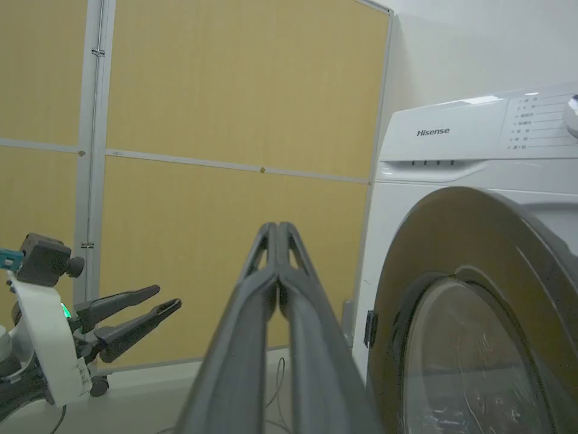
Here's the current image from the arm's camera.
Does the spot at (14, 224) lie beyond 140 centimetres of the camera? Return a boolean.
False
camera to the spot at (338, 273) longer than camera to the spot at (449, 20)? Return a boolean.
True
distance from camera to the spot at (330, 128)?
Close to 112 centimetres.
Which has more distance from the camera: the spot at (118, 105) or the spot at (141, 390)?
The spot at (141, 390) is deeper.
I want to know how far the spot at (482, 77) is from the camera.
It's about 83 centimetres away.
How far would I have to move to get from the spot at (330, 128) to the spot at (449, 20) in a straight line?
They're about 49 centimetres apart.
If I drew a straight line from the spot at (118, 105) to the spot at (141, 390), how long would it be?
Around 87 centimetres, point to point.
